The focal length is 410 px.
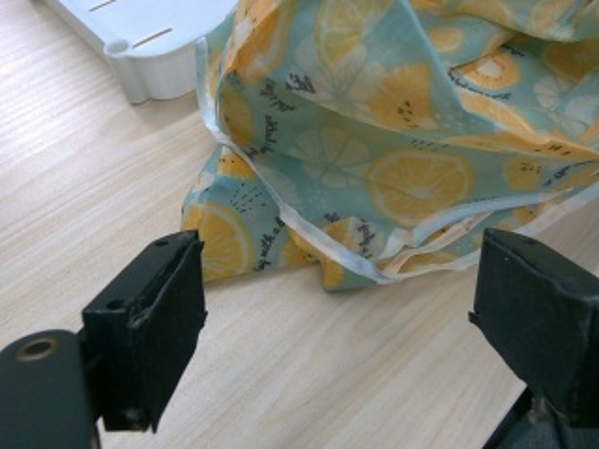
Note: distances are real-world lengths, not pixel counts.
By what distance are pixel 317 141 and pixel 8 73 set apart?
0.247 m

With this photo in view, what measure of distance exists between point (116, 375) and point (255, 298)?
0.125 metres

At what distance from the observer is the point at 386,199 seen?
0.604 ft

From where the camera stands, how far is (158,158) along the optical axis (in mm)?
240

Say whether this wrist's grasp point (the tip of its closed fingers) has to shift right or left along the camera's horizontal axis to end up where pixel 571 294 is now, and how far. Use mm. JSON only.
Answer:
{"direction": "right", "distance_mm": 33}

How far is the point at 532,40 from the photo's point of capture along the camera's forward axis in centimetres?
27.8

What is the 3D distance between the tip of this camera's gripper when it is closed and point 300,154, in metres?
0.070

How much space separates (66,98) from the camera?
0.267 metres

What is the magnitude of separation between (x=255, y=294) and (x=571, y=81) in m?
0.245

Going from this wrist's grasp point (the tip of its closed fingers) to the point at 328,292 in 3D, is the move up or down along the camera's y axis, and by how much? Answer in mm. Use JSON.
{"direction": "down", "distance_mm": 25}

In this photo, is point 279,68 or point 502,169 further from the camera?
point 502,169

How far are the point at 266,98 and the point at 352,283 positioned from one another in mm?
89

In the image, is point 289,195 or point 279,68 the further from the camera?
point 289,195

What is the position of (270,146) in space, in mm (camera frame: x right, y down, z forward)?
(-12, -33, 171)

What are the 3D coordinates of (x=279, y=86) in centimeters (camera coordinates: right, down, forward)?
(-0.6, -4.6, 13.7)

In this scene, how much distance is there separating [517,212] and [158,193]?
194 mm

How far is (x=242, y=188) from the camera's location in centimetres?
18.1

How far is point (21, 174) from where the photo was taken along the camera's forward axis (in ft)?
0.766

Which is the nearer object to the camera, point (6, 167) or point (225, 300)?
point (225, 300)

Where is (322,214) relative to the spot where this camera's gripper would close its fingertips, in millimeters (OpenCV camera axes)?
(-2, -12, 68)

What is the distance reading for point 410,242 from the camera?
18.9 cm

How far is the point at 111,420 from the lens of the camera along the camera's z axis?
0.072 metres

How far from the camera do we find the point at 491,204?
0.652 ft

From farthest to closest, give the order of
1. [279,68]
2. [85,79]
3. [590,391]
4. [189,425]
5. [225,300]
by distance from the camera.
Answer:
[85,79] > [225,300] > [189,425] > [279,68] > [590,391]

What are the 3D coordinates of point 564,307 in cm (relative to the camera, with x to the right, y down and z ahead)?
(4.5, 1.4, 6.8)

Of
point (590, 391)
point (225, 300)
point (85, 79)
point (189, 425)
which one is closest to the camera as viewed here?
point (590, 391)

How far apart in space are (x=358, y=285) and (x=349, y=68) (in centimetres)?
10.4
